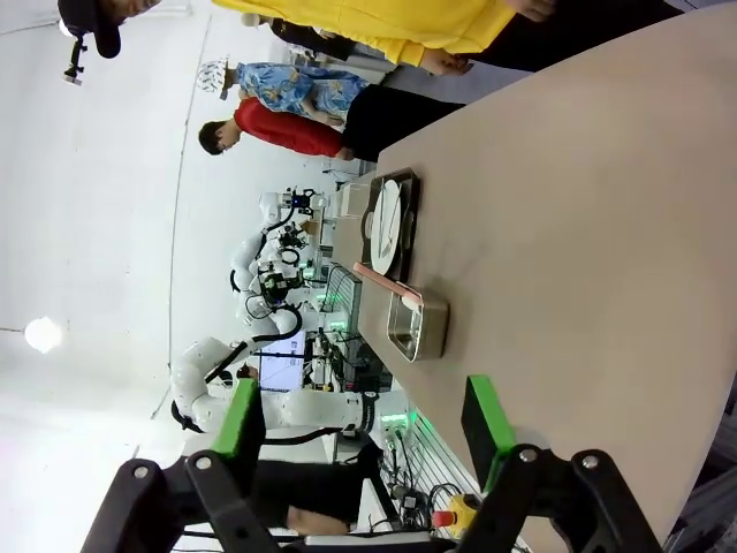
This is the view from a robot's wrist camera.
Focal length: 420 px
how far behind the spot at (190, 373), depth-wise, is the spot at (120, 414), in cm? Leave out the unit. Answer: 272
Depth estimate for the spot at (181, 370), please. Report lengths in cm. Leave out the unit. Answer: 110
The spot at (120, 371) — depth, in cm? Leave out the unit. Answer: 406
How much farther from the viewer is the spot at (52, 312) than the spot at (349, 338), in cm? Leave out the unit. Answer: 140
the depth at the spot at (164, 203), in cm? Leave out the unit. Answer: 397
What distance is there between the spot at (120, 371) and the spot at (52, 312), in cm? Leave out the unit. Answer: 106
